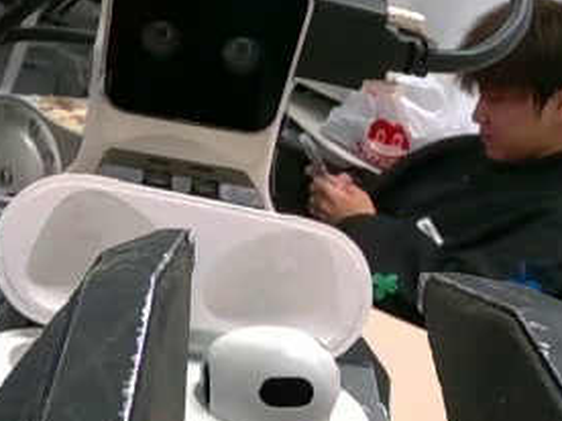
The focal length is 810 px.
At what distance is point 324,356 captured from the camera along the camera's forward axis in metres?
0.118

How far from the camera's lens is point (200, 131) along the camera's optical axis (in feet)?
0.568

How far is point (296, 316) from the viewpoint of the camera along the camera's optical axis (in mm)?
143

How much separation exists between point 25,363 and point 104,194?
3.07 inches

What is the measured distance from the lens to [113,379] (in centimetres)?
6.4

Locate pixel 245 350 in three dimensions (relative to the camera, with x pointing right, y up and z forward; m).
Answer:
(-0.005, -0.020, 0.117)

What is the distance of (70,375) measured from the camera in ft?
0.211

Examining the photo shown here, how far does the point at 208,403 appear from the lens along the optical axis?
0.117m

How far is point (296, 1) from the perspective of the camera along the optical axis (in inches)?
6.07

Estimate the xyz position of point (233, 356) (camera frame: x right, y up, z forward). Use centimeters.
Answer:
(-0.7, -2.1, 11.7)

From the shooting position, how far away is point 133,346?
67 millimetres

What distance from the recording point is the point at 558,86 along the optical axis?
42.94 inches

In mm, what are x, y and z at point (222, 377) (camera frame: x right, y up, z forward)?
(-8, -24, 115)

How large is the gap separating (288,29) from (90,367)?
106 mm
